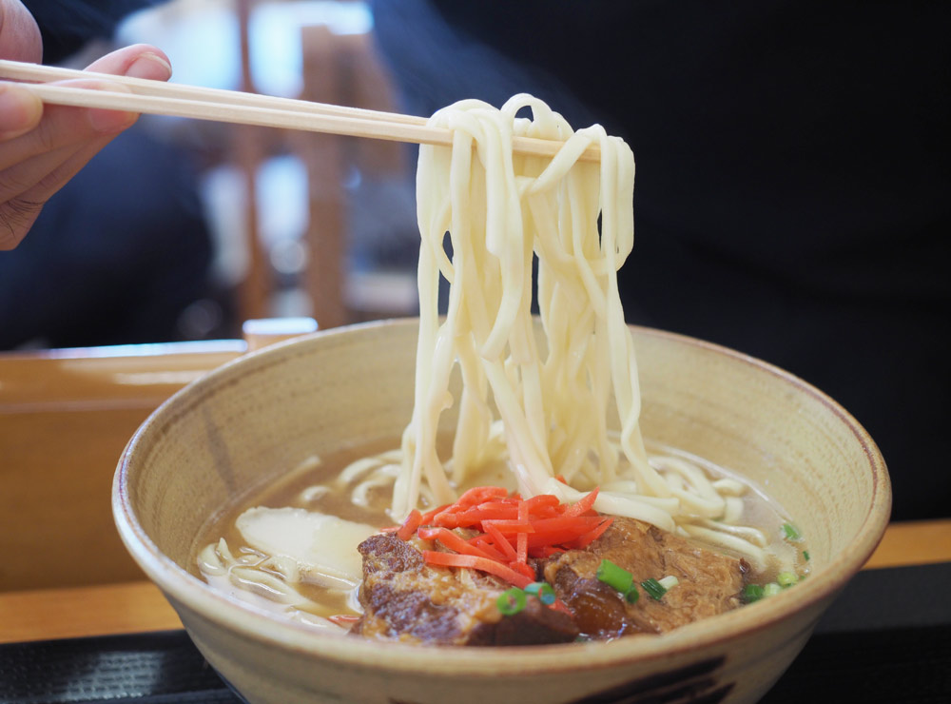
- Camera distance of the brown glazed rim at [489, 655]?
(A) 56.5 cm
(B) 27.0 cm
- B
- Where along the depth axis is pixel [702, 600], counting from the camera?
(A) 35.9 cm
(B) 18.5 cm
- A
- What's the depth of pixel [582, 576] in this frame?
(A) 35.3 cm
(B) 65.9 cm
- A
